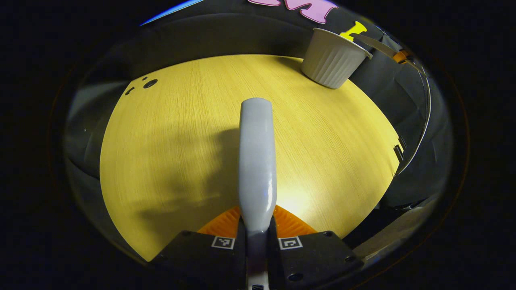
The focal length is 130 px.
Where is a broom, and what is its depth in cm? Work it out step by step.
Position in the image: (257, 161)
Endpoints: (238, 193), (276, 193)
Span in the image = 276 - 238 = 38 px
True span ≈ 3.0 cm
Distance from the camera = focal length × true span / span in the image = 130 × 3.0 / 38 = 10.3 cm
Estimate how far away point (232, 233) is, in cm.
8.1
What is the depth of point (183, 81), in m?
0.223
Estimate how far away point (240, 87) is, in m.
0.233
